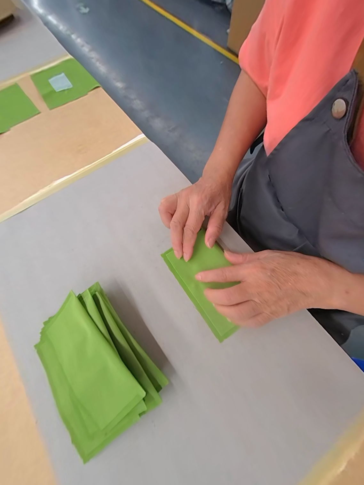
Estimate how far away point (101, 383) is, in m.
0.208
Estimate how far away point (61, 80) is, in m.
0.450
